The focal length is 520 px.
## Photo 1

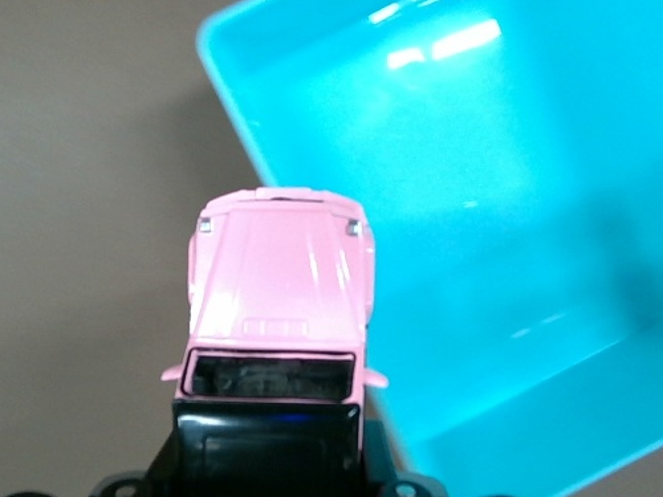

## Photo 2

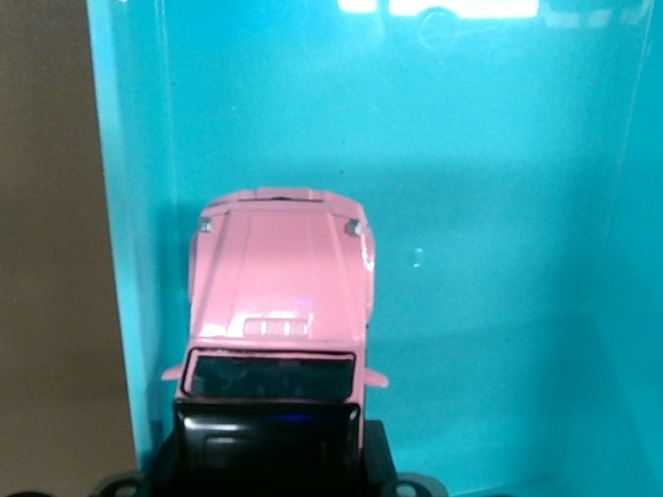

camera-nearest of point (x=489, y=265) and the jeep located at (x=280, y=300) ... The jeep located at (x=280, y=300).
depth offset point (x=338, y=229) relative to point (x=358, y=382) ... 20 millimetres.
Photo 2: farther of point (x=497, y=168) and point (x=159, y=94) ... Point (x=497, y=168).
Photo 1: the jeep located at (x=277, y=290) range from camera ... 134 millimetres.
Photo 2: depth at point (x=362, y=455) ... 135 millimetres.
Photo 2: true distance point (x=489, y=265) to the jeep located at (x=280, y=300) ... 146 millimetres.
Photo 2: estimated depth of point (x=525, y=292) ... 260 millimetres.
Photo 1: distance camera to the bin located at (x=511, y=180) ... 372 millimetres.
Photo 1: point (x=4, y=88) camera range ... 328 millimetres.
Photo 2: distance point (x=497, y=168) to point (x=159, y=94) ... 149 millimetres.
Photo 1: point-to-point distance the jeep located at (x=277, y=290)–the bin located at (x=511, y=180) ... 284 millimetres.
